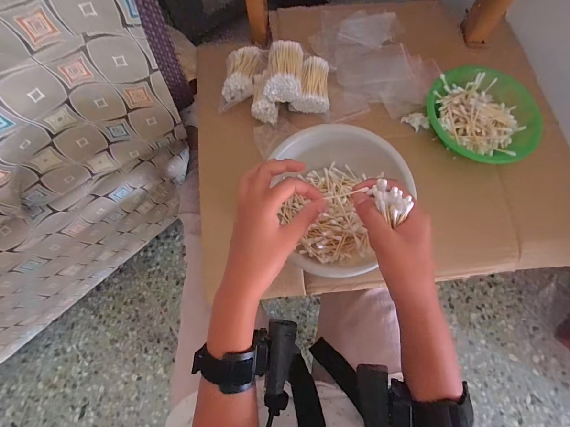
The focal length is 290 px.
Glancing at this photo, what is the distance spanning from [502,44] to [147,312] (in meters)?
1.021

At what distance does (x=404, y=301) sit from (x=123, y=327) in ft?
2.679

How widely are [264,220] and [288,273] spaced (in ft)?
0.526

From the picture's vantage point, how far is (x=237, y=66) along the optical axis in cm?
44.9

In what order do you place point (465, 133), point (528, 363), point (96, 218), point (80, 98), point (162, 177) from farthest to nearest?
point (528, 363)
point (162, 177)
point (96, 218)
point (465, 133)
point (80, 98)

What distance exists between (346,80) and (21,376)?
1.089 m

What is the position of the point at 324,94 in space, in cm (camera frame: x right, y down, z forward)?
(5.9, -18.0, 43.4)

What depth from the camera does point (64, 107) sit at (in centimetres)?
37.3

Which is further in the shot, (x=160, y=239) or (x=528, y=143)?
(x=160, y=239)

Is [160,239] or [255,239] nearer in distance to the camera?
[255,239]

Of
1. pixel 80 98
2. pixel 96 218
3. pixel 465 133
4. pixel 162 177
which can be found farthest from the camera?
pixel 162 177

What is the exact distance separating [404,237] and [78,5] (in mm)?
407

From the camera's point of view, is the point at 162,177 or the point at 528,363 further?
the point at 528,363

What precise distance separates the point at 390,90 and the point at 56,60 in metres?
0.451

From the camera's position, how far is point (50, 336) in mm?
806

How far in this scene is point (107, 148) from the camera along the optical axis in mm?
461

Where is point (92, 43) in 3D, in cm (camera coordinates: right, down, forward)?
(-22.4, -19.8, 33.5)

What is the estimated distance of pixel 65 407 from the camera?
75.2 centimetres

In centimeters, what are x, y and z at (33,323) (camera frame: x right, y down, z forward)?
(-61.3, 26.9, 70.4)

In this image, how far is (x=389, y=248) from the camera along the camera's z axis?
0.272 metres

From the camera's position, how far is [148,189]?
64.2cm

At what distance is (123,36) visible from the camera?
1.105 ft

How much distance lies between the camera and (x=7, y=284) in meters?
0.538
